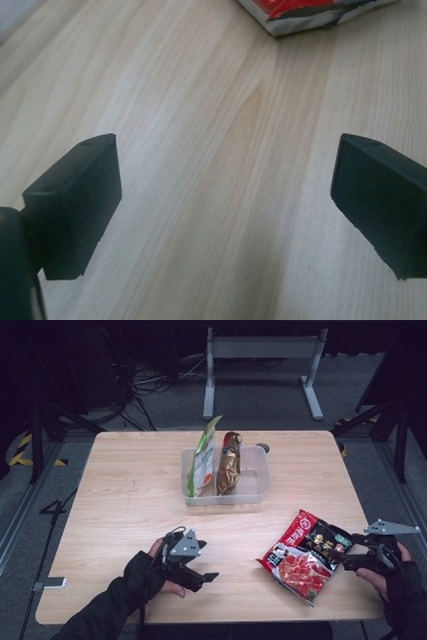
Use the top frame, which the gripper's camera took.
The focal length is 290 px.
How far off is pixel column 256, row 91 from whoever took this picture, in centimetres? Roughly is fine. 18 centimetres.
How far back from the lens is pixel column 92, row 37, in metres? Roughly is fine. 0.20 metres.
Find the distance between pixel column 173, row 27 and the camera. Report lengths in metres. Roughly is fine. 0.21 metres.
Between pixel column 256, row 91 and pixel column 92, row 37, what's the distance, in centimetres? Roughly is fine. 12 centimetres.
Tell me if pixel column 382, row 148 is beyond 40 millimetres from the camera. Yes.
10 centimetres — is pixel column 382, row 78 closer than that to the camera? No.
